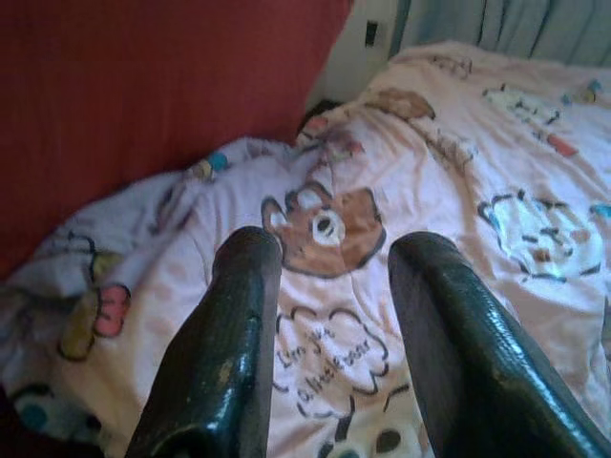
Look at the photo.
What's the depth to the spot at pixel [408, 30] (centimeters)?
about 134.7 cm
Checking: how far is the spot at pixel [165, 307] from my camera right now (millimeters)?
about 358 mm
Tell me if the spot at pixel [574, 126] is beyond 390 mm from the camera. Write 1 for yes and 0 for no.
1
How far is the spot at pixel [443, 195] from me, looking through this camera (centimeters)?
about 63.9 cm
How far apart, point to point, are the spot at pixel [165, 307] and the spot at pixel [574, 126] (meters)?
about 0.976 m
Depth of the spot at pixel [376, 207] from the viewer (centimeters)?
about 59.7 cm
